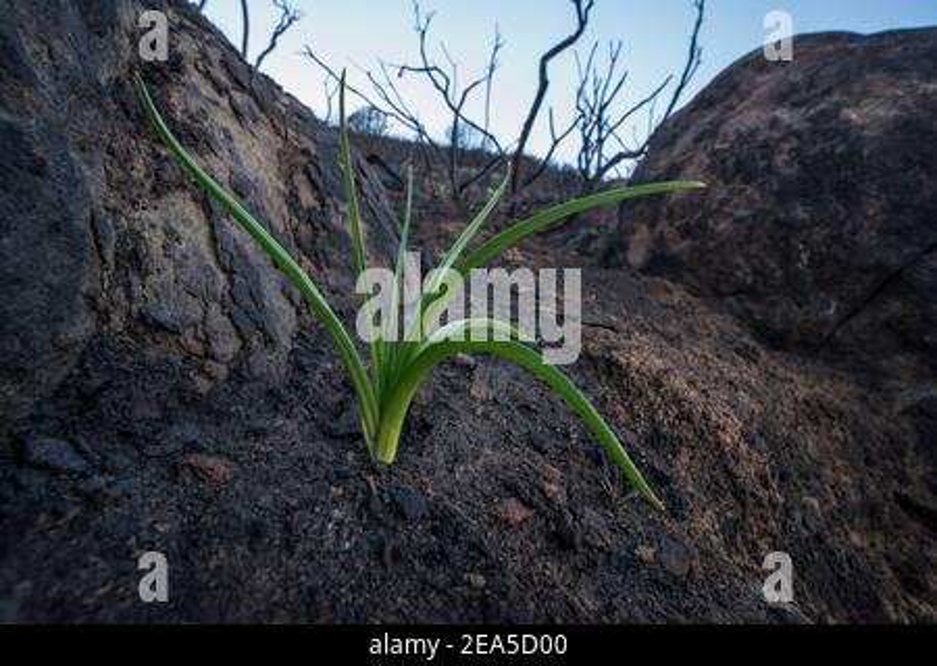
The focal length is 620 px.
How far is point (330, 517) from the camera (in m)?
0.24
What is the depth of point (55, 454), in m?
0.23
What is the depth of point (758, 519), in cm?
35.9
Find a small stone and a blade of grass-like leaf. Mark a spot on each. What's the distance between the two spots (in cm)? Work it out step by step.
Small stone: at (55, 454), depth ≈ 23.1 cm
Blade of grass-like leaf: at (277, 259), depth ≈ 24.4 cm
Gap in the image plane ≈ 10.9 cm
Depth gap = 24.4 − 23.1 = 1.3 cm
Distance = √(gap in the image plane² + depth gap²) = √(10.9² + 1.3²) = 11.0 cm
